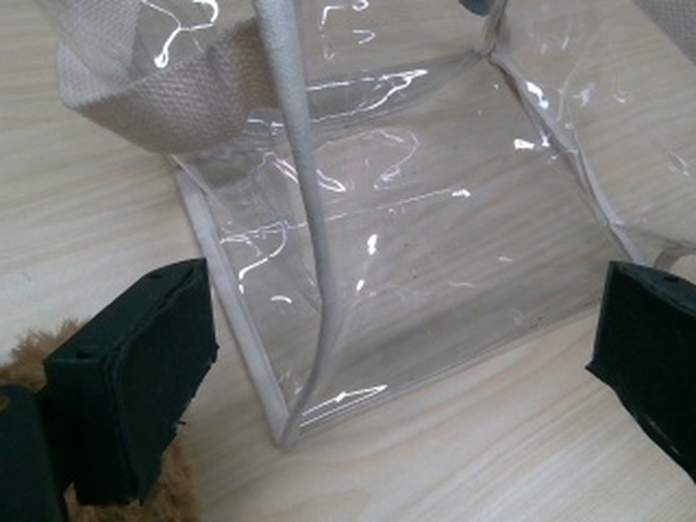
In the real scene, the spot at 407,492 and the spot at 577,81 are separated by 12.6 in, point to point.
In the real scene, the spot at 436,38 and the spot at 251,496 are separated by 12.7 in, point to point.
In the real scene, the spot at 409,440 and the spot at 553,423 are separated by 3.2 in, point to point.
From the lens, the spot at 407,492 is about 8.7 in away.
From the lens, the spot at 553,423 is about 9.7 in away.
The camera's distance to the spot at 436,38 comes out to 13.7 in.
Relative to the camera, the spot at 251,496 sits at a depth of 8.3 in.
